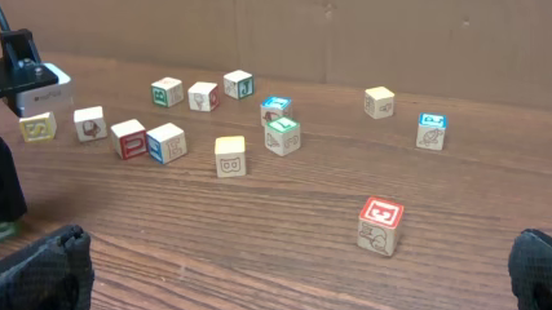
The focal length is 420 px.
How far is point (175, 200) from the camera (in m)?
0.398
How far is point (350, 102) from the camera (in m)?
0.593
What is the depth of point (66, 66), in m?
0.727
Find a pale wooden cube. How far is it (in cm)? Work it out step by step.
Position in the image: (382, 213)
Edge pixels: (373, 250), (385, 200)
Apparent size = √((385 - 373)² + (250 - 200)²) = 51 px
Real size ≈ 4.1 cm
Distance = focal length · real size / apparent size = 420 · 4.1 / 51 = 33.8 cm
